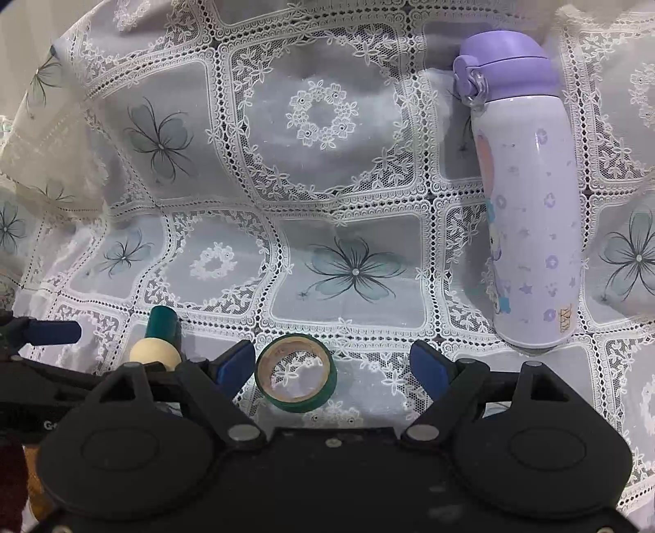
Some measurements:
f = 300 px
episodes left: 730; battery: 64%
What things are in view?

A purple and white bottle, a roll of green tape, a small green and cream object, a patterned tablecloth and a black gripper with blue tips.

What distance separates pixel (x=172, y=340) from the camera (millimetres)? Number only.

189

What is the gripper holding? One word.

Nothing

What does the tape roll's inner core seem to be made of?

It seems to be made of cardboard.

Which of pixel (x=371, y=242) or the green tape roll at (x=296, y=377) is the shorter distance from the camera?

green tape roll at (x=296, y=377)

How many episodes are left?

730 episodes

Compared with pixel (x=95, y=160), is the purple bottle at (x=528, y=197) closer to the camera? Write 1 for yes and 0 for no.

1

